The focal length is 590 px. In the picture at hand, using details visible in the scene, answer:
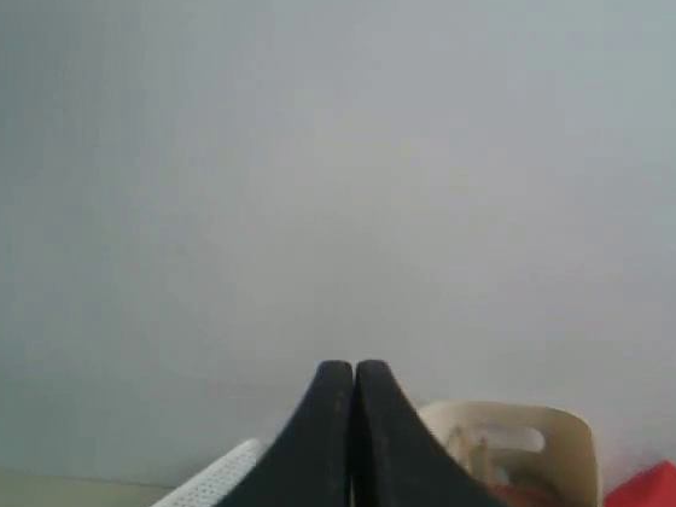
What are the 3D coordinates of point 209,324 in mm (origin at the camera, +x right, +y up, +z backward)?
(-160, -88, -747)

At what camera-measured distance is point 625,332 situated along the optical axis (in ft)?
1.957

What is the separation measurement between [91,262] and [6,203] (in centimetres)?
13.8

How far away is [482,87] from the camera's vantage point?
1.875 ft

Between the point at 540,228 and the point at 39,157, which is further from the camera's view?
the point at 39,157

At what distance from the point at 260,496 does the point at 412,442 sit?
0.024m

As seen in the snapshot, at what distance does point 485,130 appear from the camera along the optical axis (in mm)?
582

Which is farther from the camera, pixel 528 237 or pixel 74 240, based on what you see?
pixel 74 240

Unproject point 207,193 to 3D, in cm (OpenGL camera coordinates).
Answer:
(-15.3, 7.0, -69.9)

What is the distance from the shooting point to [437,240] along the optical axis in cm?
62.9

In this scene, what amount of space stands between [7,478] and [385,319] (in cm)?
63.1

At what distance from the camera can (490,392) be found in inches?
25.90

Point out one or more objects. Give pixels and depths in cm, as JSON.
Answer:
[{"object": "cream bin", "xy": [545, 458], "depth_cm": 63.9}]

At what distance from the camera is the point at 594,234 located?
578 mm

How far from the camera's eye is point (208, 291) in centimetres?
73.4

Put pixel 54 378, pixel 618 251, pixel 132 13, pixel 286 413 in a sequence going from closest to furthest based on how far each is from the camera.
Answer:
pixel 618 251 < pixel 132 13 < pixel 286 413 < pixel 54 378

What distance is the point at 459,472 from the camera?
0.259 feet

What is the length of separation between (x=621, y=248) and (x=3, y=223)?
75.0cm
